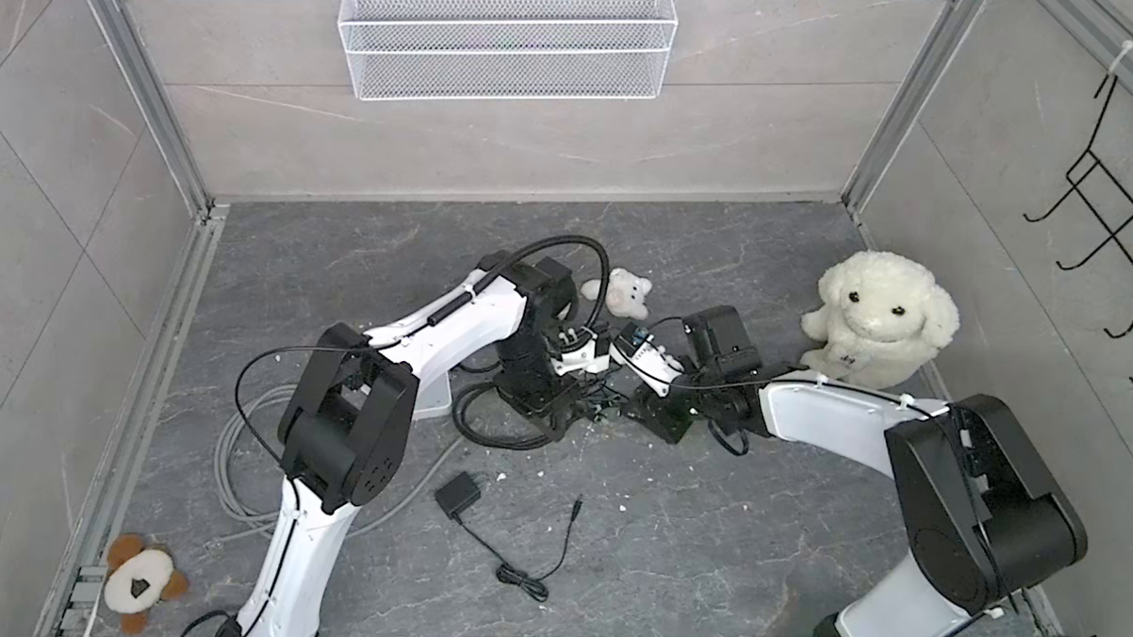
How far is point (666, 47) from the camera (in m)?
0.90
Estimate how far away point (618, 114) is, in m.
1.13
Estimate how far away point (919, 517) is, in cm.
49.4
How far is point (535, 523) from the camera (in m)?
0.87
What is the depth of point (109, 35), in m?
0.98
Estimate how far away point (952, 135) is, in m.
1.03
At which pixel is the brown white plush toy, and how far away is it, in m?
(140, 577), 0.799 m
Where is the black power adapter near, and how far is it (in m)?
(458, 492), 0.875 m
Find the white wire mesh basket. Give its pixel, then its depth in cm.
(505, 44), 96.3 cm
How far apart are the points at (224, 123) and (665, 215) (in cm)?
76.9
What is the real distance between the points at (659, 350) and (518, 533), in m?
0.29
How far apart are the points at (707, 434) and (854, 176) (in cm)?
65.5
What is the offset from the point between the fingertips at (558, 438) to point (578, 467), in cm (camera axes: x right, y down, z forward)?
3.0, 4.9, 3.7
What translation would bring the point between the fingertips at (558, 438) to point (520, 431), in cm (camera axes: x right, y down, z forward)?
-4.6, 0.7, 6.8
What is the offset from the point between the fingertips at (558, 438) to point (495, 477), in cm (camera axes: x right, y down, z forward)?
-8.1, 5.8, 2.7
